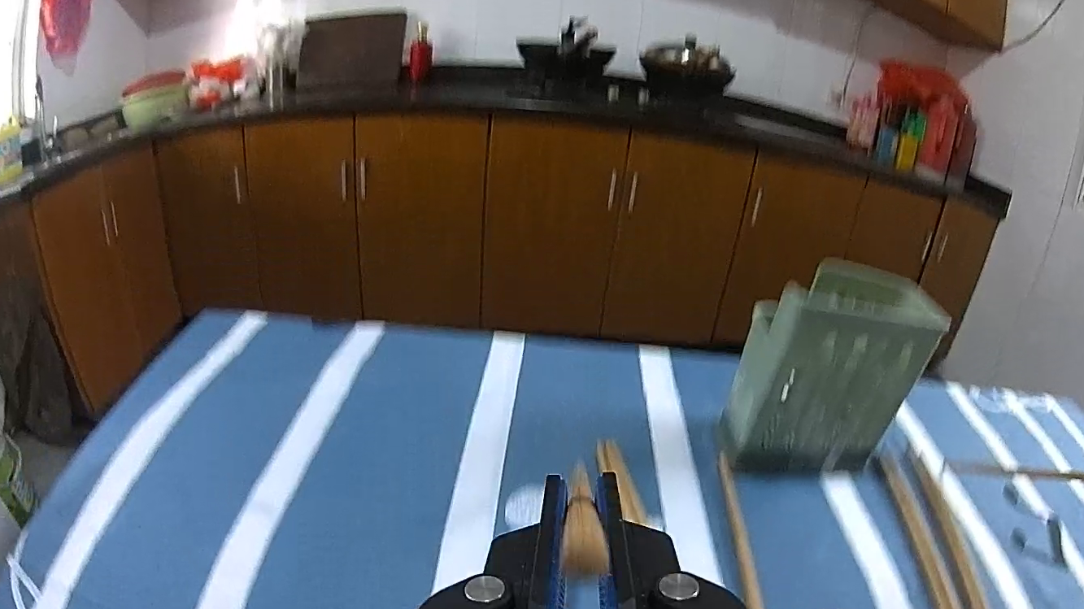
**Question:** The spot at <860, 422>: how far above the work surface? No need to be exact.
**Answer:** 2 inches.

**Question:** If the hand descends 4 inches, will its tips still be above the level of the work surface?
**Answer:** Yep.

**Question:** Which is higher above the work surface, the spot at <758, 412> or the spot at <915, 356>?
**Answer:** The spot at <915, 356>.

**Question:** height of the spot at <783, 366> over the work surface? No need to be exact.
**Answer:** 4 inches.

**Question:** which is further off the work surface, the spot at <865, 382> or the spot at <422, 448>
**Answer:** The spot at <865, 382>.

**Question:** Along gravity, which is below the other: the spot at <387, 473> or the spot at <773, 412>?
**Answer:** The spot at <387, 473>.

